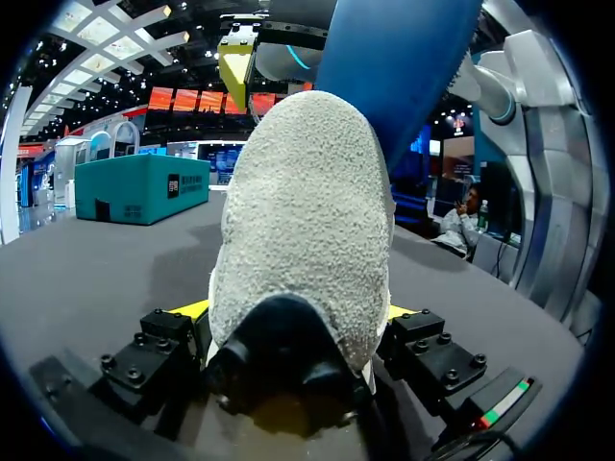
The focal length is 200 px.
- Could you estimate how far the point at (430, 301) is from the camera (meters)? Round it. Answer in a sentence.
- The point at (430, 301) is at a depth of 0.17 m.
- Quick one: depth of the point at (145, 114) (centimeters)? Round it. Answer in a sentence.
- The depth of the point at (145, 114) is 389 cm.
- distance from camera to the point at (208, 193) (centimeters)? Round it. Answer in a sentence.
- The point at (208, 193) has a depth from the camera of 64 cm.
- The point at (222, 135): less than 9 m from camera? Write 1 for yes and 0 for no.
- 1
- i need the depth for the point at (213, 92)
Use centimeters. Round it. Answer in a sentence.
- The z-distance from the camera to the point at (213, 92) is 438 cm.
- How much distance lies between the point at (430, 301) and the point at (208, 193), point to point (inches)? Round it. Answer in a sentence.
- Between the point at (430, 301) and the point at (208, 193), the distance is 27 in.
